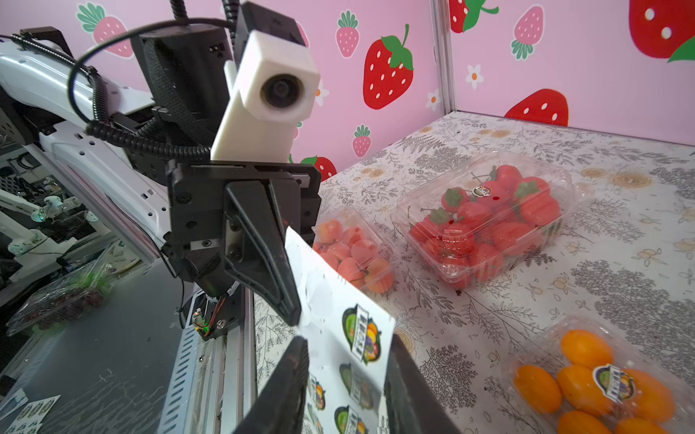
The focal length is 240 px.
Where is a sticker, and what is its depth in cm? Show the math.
Position in the image: (616, 383)
Endpoints: (604, 395), (621, 371)
Size in the image = √((621 − 604)² + (395 − 371)²) = 29 px
Physical size ≈ 2.3 cm
Depth = focal length × physical size ÷ size in the image = 240 × 2.3 ÷ 29 = 19.0 cm
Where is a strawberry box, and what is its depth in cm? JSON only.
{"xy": [488, 213], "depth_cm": 31.8}
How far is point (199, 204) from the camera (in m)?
0.14
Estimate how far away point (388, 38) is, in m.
0.71
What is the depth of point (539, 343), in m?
0.25
